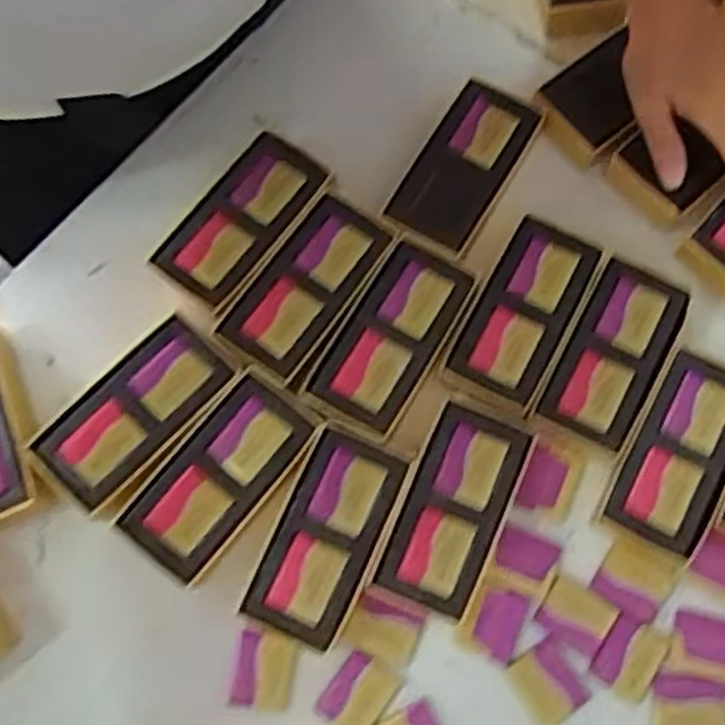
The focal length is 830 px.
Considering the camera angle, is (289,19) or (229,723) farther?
(289,19)

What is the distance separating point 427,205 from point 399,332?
0.274 ft

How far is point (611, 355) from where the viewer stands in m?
0.474

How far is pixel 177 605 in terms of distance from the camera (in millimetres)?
501

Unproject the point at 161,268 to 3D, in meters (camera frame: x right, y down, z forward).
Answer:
(-0.119, -0.057, 0.507)

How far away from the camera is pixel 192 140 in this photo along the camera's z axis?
551 millimetres

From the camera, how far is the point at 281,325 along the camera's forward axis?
1.608 feet

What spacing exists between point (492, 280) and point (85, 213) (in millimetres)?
262

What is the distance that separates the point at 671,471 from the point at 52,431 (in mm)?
349

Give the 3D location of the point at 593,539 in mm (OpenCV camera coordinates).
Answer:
(133, 101, 470)

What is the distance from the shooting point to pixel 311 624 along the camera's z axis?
44.8 centimetres

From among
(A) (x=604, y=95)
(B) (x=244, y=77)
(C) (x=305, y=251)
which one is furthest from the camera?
(A) (x=604, y=95)

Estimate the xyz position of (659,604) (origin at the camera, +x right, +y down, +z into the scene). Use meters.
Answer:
(0.167, 0.136, 0.458)

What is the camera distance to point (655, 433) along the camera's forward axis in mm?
460

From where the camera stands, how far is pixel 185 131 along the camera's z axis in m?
0.554

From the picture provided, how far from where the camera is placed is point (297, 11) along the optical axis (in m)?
0.586

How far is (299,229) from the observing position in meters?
0.504

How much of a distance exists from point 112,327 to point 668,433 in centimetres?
34.4

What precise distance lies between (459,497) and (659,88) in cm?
26.1

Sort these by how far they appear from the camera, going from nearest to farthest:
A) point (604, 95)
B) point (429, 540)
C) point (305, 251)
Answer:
point (429, 540)
point (305, 251)
point (604, 95)

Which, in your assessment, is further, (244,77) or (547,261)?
(244,77)

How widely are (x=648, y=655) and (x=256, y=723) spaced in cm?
22.1

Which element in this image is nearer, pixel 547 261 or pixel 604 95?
pixel 547 261
